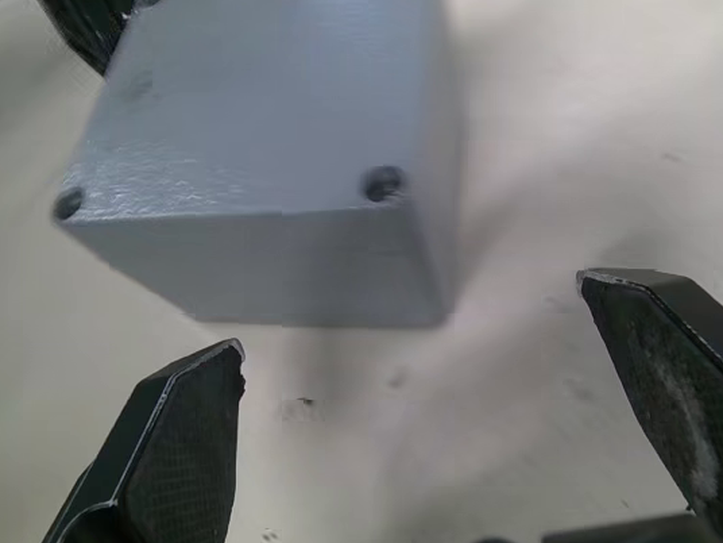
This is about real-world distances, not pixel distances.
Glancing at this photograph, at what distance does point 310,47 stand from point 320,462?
0.089 metres

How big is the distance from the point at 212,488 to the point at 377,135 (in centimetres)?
6.5

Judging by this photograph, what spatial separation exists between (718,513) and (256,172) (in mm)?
87

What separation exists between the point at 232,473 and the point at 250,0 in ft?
0.332

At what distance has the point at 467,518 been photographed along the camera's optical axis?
10.8 cm

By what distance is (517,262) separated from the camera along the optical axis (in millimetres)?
132

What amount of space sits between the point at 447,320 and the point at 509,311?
15 mm

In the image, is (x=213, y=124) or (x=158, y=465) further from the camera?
(x=213, y=124)

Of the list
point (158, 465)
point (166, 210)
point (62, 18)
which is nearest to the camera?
point (158, 465)

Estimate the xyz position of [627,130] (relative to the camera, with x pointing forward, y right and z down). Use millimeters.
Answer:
(143, 73, -39)

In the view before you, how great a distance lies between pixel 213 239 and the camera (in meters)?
0.102

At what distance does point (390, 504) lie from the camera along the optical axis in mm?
112

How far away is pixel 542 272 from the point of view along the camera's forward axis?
0.129 metres

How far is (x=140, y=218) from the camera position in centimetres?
9.9

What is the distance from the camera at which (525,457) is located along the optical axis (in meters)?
0.111

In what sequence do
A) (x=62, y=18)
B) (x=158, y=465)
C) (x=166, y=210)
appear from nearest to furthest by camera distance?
1. (x=158, y=465)
2. (x=166, y=210)
3. (x=62, y=18)

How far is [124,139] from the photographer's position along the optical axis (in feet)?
0.364

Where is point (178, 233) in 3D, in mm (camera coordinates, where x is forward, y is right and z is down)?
(102, -35, -7)

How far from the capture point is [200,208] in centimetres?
9.6

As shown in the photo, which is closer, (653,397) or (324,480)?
(653,397)

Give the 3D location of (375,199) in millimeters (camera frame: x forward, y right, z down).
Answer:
(89, 2, -12)

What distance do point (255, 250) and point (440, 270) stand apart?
0.038 m
